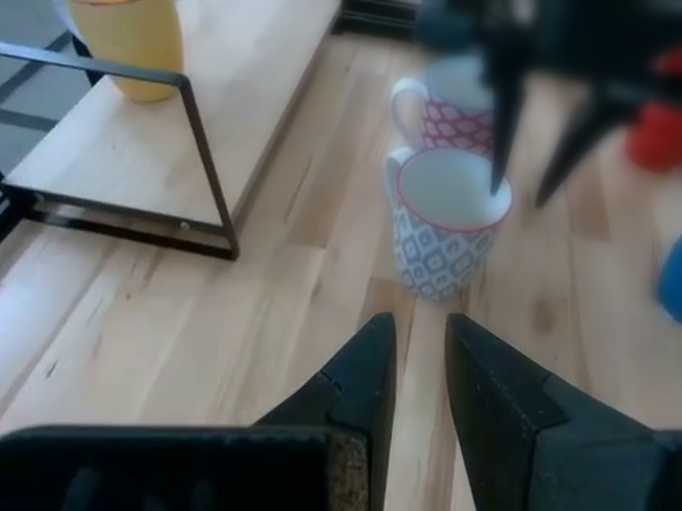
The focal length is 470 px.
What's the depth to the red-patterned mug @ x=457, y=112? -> 399 mm
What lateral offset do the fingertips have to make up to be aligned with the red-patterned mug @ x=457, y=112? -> 52 mm to the right
